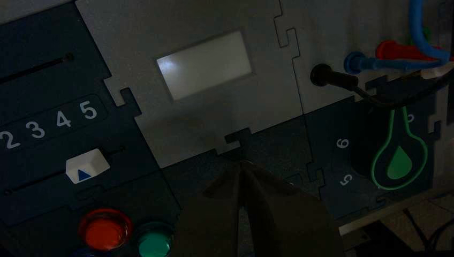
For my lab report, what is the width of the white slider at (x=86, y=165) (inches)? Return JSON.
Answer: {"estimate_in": 0.6}
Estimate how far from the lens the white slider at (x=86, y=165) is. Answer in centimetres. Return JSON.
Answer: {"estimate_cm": 12.0}
